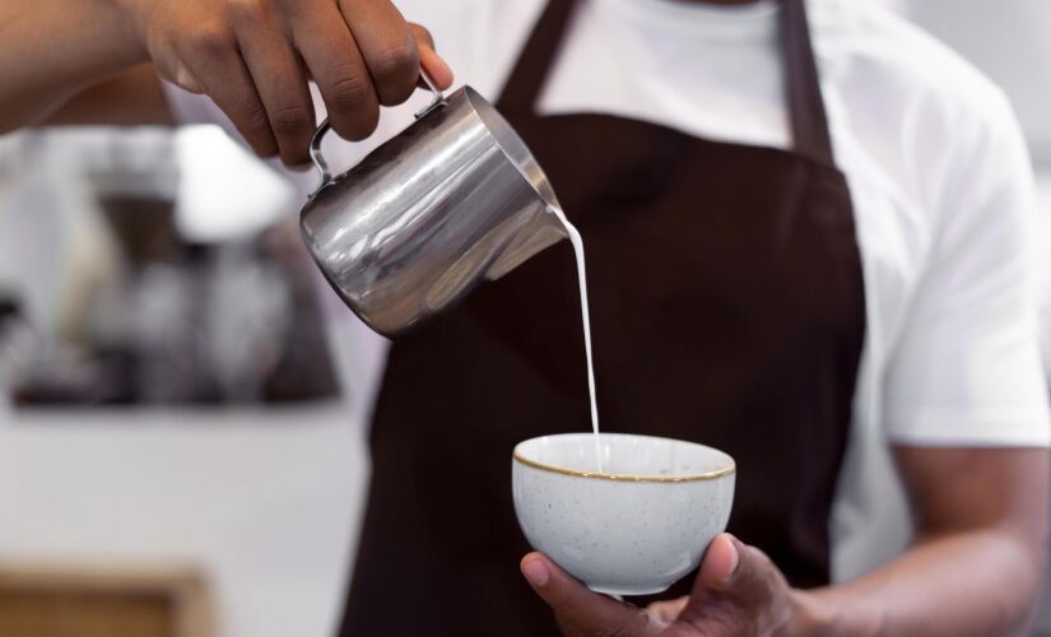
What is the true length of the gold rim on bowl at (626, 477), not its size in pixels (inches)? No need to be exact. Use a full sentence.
Tip to tip, the gold rim on bowl at (626, 477) measures about 4 in.

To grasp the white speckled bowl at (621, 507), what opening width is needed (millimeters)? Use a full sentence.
To fit around the white speckled bowl at (621, 507), the fingers should spread 99 mm.

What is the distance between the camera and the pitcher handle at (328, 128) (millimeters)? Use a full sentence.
From the lens, the pitcher handle at (328, 128) is about 867 mm away.

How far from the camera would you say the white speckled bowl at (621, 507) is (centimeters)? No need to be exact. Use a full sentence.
Looking through the camera, the white speckled bowl at (621, 507) is about 82 cm away.

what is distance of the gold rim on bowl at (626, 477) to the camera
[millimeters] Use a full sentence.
Seen from the camera, the gold rim on bowl at (626, 477) lies at a depth of 815 mm.

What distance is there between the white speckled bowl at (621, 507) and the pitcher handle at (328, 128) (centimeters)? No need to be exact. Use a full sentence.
The distance separating the white speckled bowl at (621, 507) and the pitcher handle at (328, 128) is roughly 23 cm.

